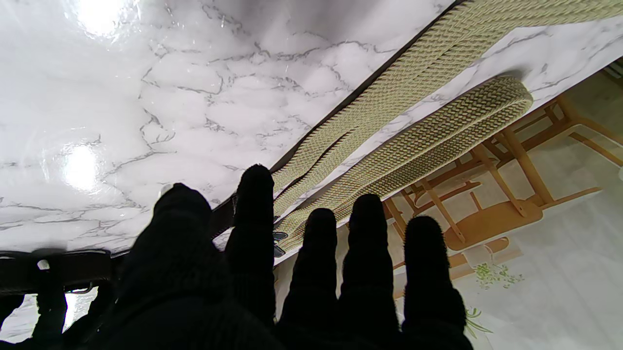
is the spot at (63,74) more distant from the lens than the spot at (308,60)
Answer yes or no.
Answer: No
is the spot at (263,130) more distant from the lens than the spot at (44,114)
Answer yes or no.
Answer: Yes
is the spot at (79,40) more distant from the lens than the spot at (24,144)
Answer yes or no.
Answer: No
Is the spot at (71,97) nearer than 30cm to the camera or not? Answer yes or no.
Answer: Yes
